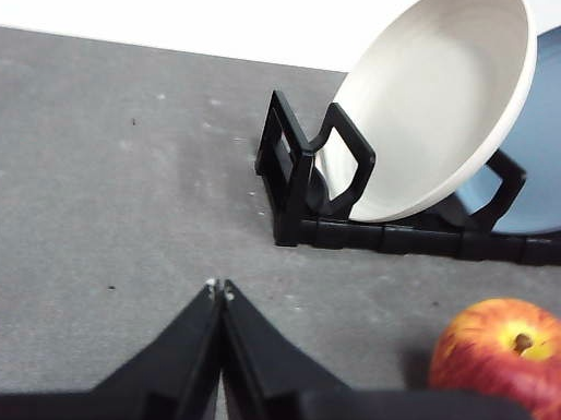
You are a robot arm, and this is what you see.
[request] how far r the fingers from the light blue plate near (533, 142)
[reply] 40.2 cm.
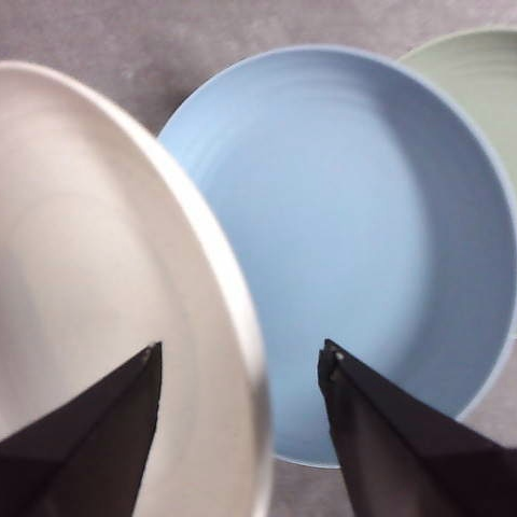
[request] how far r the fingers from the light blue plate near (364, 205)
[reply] 13.1 cm.
